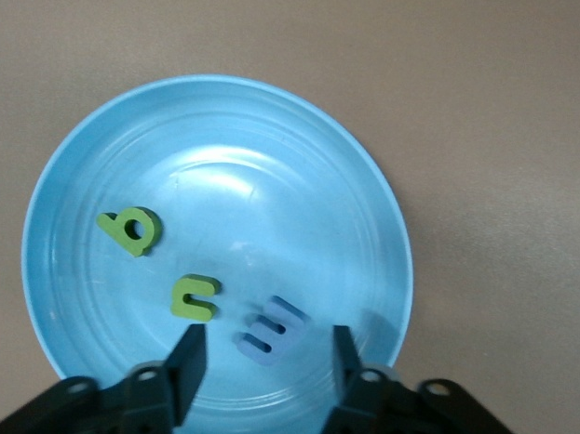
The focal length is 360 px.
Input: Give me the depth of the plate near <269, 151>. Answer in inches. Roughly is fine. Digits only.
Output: 7
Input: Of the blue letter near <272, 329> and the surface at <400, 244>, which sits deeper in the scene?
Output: blue letter near <272, 329>
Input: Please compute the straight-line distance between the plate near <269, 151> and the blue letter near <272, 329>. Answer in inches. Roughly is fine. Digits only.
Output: 4
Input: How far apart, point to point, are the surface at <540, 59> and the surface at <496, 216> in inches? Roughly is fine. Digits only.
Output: 3
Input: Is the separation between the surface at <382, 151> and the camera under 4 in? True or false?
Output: False.
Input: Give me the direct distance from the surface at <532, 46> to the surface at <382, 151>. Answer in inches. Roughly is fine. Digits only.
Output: 3
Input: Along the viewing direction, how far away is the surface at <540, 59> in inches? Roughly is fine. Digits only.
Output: 7
